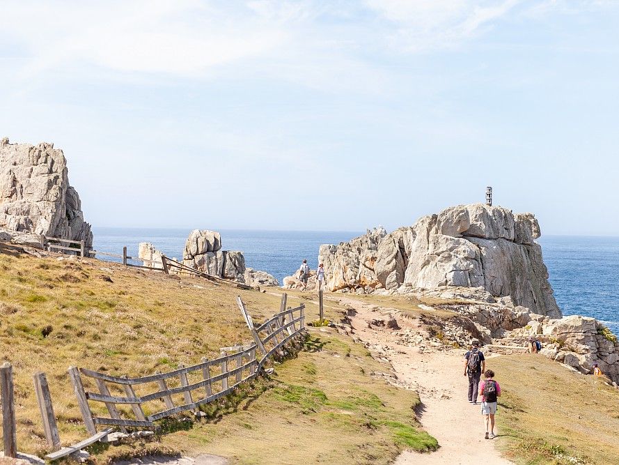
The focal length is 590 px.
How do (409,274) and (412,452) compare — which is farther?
(409,274)

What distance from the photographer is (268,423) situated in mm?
19954

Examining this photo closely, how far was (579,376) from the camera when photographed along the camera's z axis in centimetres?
3707

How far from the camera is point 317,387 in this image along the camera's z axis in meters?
25.8

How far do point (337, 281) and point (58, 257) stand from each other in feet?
125

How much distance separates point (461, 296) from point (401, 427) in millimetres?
38472

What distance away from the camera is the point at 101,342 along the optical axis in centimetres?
2416

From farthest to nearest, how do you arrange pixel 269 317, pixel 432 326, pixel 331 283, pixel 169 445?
pixel 331 283
pixel 432 326
pixel 269 317
pixel 169 445

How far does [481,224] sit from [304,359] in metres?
43.8

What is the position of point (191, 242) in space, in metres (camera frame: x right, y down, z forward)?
(-15.63, 1.30, 77.77)

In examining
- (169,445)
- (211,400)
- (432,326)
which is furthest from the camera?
(432,326)

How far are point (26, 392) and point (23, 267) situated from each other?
18.9m

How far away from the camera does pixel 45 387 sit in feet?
43.2

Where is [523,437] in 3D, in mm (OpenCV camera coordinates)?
(7984, 7649, 22137)

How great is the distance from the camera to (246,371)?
24.2 meters

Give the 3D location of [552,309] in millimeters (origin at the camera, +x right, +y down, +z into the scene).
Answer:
(30284, 9640, 73905)

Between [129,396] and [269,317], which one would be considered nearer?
[129,396]

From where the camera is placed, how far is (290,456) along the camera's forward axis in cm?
1654

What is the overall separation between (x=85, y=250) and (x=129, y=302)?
2277 cm

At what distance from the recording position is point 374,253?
252 feet

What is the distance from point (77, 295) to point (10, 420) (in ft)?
64.8

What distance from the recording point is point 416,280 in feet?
217

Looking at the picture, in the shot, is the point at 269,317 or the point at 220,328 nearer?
the point at 220,328
